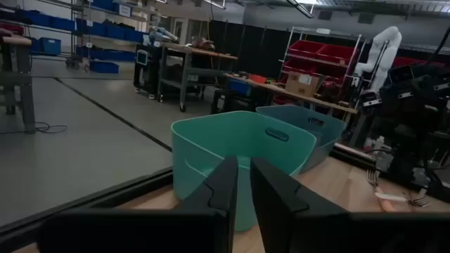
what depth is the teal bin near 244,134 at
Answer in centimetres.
55.0
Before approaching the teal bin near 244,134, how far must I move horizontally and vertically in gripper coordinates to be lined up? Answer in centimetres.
right 3.1 and down 14.5
